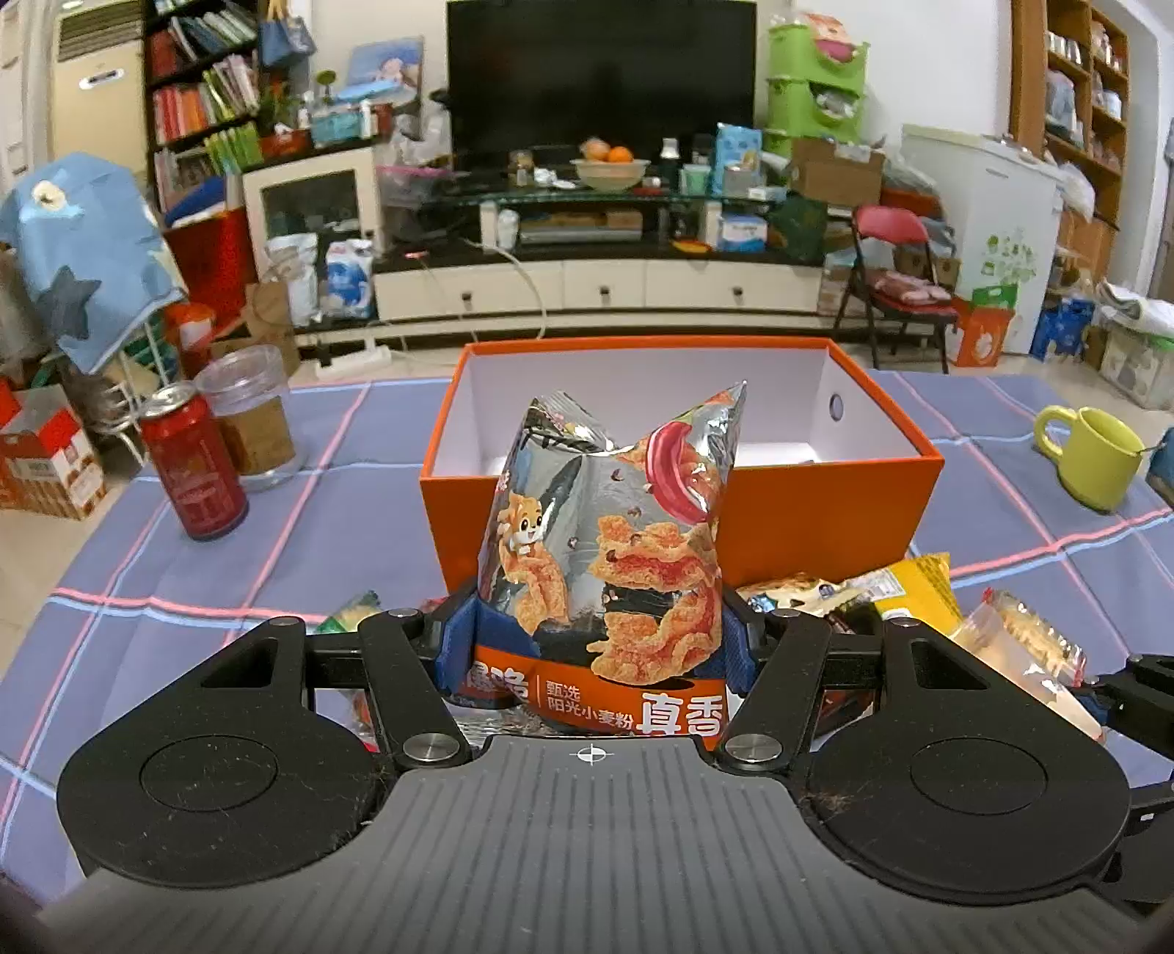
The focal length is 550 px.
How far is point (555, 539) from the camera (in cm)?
11.9
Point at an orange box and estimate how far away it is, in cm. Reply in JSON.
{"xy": [976, 339], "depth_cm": 155.2}
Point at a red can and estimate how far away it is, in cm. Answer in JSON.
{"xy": [181, 435], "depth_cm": 30.9}
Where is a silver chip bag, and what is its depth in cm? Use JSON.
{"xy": [601, 574], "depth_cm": 11.4}
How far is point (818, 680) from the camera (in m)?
0.077
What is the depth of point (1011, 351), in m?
1.716
